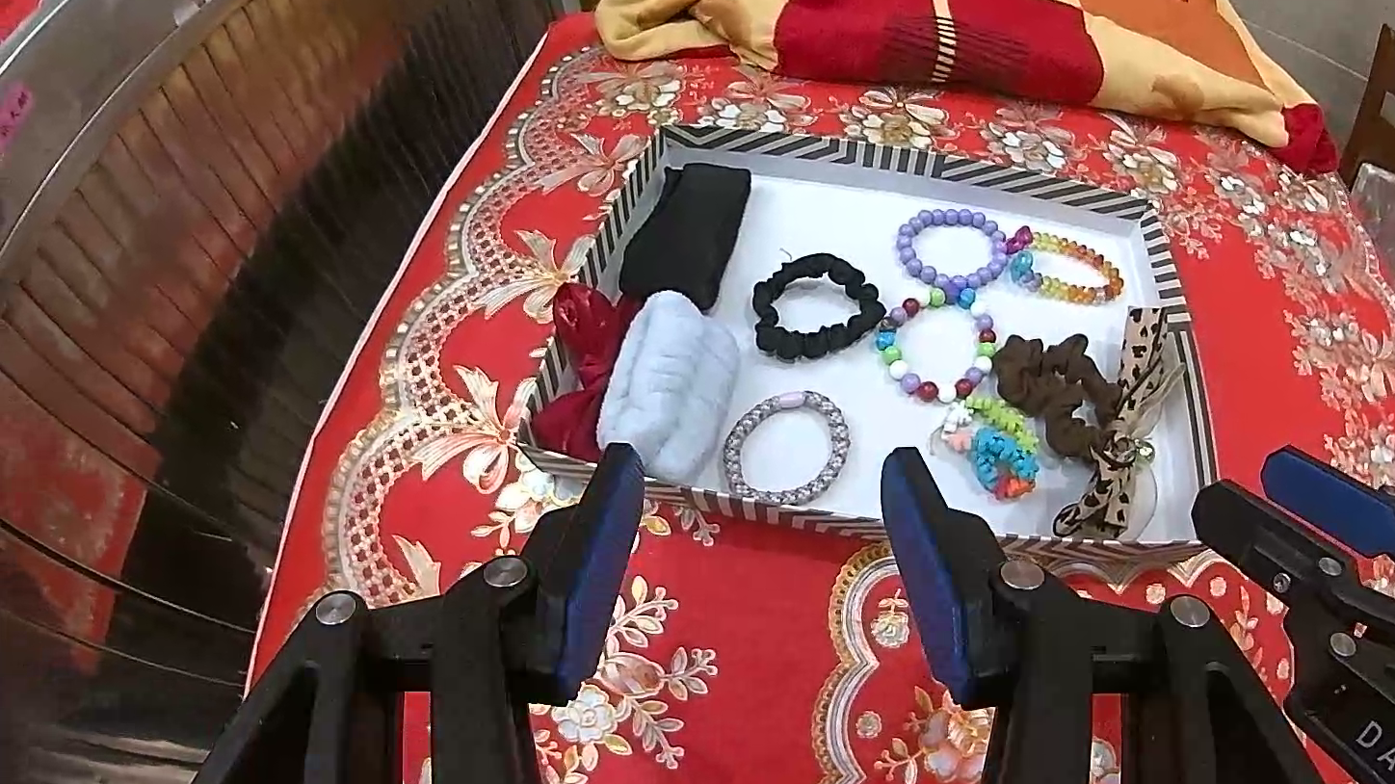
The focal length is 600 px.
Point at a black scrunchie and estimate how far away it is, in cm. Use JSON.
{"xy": [775, 340], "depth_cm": 29.6}
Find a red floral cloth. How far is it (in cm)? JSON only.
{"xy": [764, 753], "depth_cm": 19.8}
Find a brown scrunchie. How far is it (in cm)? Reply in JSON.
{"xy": [1047, 383], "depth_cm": 27.2}
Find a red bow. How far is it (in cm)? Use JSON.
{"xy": [587, 323], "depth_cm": 27.4}
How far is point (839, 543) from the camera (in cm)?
25.0
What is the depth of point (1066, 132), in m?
0.417
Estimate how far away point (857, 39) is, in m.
0.422
